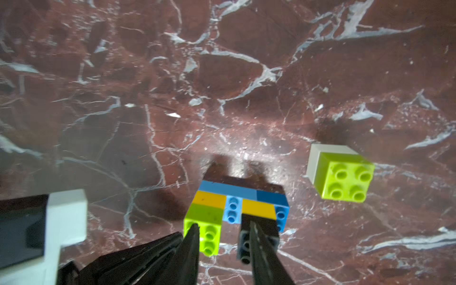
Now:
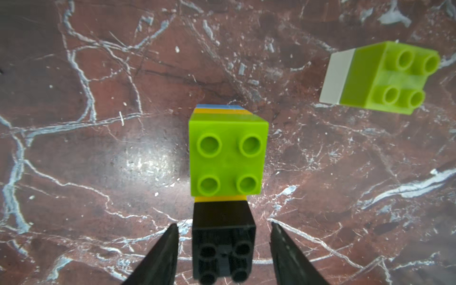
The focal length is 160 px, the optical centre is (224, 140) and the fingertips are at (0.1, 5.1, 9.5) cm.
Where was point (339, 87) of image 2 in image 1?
[313, 173]
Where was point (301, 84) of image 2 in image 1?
[290, 163]
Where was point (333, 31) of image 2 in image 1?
[311, 129]
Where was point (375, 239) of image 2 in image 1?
[383, 280]
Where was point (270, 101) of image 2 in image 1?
[268, 174]
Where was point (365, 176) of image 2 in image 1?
[361, 227]
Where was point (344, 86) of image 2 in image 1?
[315, 174]
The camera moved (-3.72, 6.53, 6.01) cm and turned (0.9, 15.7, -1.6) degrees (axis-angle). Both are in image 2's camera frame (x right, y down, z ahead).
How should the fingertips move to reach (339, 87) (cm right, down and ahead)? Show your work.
In image 1: (313, 173)
Lens distortion: small, but non-square pixels can throw off triangulation
Depth by eye ~ 10.6 cm
Right of the camera ~ 7.6 cm
Down from the camera ~ -3.2 cm
From the fingertips = (right, down, depth) - fingertips = (7.6, -3.2, 10.6) - (0.1, 5.1, 9.5) = (7.5, -8.3, 1.1) cm
Between the fingers? no
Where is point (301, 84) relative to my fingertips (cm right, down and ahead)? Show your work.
In image 1: (290, 163)
Lens distortion: small, but non-square pixels can throw off triangulation
Depth by eye ~ 12.0 cm
Right of the camera ~ 5.8 cm
Down from the camera ~ -3.9 cm
From the fingertips = (right, down, depth) - fingertips = (5.8, -3.9, 12.0) - (0.1, 5.1, 9.5) = (5.7, -9.0, 2.5) cm
Between the fingers? no
